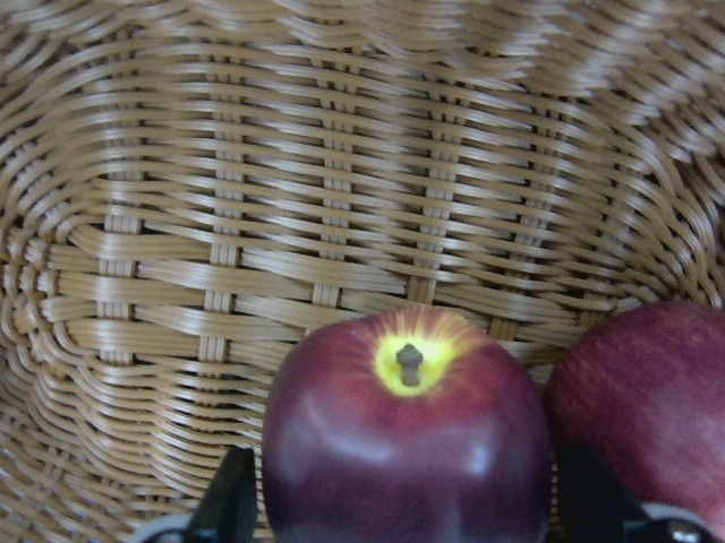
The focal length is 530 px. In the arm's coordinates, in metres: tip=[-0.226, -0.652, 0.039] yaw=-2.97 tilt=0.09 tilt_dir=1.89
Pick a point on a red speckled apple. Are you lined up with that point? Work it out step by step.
Red speckled apple: at (406, 432)
Where the gripper would land: (396, 415)
Offset right in the image ≈ -0.002 m
Offset up in the image ≈ 0.027 m (measured parallel to the ground, though from here the point appears below the landing spot)
Image right, in the arm's axes = (cos(yaw), sin(yaw)) = (cos(-2.97), sin(-2.97)) = (-0.985, -0.171)
Image up, in the arm's axes = (-sin(yaw), cos(yaw)) = (0.171, -0.985)
Move = offset right · image right + offset up · image up = -0.002 · (-0.985, -0.171) + 0.027 · (0.171, -0.985) = (0.007, -0.026) m
Target = tip + move = (-0.226, -0.652) + (0.007, -0.026) = (-0.219, -0.678) m
Distance to move = √(0.007² + (-0.026)²) = 0.027 m
Lined up (within 0.02 m)? 0.027 ≥ 0.02, so no
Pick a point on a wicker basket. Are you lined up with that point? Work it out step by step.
Wicker basket: at (235, 175)
Where the gripper would land: (396, 415)
Offset right in the image ≈ -0.050 m
Offset up in the image ≈ 0.086 m
Image right, in the arm's axes = (cos(yaw), sin(yaw)) = (cos(-2.97), sin(-2.97)) = (-0.985, -0.171)
Image up, in the arm's axes = (-sin(yaw), cos(yaw)) = (0.171, -0.985)
Move = offset right · image right + offset up · image up = -0.050 · (-0.985, -0.171) + 0.086 · (0.171, -0.985) = (0.064, -0.076) m
Target = tip + move = (-0.226, -0.652) + (0.064, -0.076) = (-0.162, -0.728) m
Distance to move = √(0.064² + (-0.076)²) = 0.099 m
Lined up (within 0.02 m)? 0.099 ≥ 0.02, so no
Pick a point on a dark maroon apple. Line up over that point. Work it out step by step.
Dark maroon apple: at (636, 393)
Where the gripper would land: (396, 415)
Offset right in the image ≈ 0.057 m
Offset up in the image ≈ 0.031 m
Image right, in the arm's axes = (cos(yaw), sin(yaw)) = (cos(-2.97), sin(-2.97)) = (-0.985, -0.171)
Image up, in the arm's axes = (-sin(yaw), cos(yaw)) = (0.171, -0.985)
Move = offset right · image right + offset up · image up = 0.057 · (-0.985, -0.171) + 0.031 · (0.171, -0.985) = (-0.051, -0.040) m
Target = tip + move = (-0.226, -0.652) + (-0.051, -0.040) = (-0.277, -0.692) m
Distance to move = √((-0.051)² + (-0.040)²) = 0.065 m
Lined up before the move (within 0.02 m)? 0.065 ≥ 0.02, so no
